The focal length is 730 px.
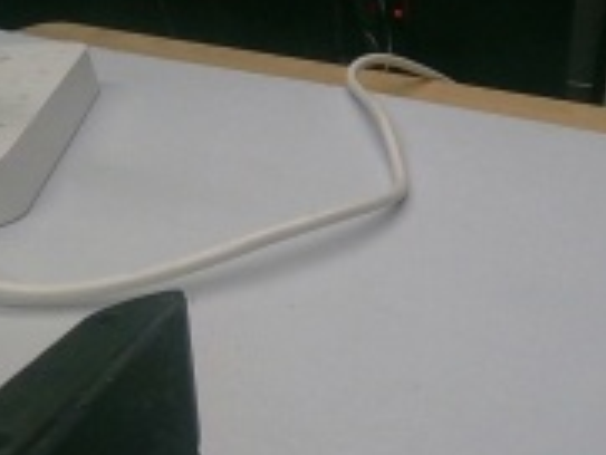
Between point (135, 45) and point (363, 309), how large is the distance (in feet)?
1.64

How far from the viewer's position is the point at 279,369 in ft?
0.83

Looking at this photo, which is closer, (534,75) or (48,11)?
(48,11)

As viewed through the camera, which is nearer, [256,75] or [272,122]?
[272,122]

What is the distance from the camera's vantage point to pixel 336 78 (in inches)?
22.83

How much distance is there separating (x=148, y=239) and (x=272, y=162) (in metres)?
0.10

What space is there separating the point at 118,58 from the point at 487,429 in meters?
0.47

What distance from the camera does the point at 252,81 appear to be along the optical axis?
0.53 m

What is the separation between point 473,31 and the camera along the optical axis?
2160 millimetres

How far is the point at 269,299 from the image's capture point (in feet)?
0.96

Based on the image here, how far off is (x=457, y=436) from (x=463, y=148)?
0.23m

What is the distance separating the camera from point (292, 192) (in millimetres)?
377

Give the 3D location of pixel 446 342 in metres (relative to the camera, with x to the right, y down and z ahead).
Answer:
(0.053, 0.042, 0.259)

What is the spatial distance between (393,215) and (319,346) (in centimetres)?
10.2

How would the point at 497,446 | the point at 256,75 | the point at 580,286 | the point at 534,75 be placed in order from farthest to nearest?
1. the point at 534,75
2. the point at 256,75
3. the point at 580,286
4. the point at 497,446

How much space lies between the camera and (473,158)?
0.40 m

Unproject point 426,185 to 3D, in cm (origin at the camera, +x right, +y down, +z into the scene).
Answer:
(6.4, -2.1, 37.1)

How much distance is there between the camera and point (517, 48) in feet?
6.84

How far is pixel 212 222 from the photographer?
354 millimetres

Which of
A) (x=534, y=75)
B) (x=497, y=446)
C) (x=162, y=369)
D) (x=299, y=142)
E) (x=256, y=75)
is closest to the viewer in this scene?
(x=162, y=369)

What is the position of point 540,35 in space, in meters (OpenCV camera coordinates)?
(0.673, -0.545, 2.018)

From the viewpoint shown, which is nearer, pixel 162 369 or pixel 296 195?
pixel 162 369

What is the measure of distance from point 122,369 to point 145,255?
0.26 metres
